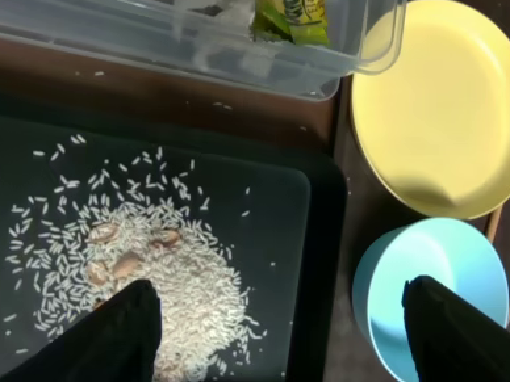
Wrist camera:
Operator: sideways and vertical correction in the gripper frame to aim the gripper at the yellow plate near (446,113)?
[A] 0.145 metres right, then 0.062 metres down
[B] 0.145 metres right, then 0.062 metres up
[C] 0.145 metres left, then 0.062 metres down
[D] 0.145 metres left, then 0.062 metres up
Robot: A
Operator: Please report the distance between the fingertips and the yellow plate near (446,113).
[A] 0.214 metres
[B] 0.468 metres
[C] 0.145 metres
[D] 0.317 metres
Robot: D
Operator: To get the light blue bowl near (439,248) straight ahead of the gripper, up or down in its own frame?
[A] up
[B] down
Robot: B
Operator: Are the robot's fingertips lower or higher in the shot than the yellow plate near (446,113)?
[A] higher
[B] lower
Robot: B
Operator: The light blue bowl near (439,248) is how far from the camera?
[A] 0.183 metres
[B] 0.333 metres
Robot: B
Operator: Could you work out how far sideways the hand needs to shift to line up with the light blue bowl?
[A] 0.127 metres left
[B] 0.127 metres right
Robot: B
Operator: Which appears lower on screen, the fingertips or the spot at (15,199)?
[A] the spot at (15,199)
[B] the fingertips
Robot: B
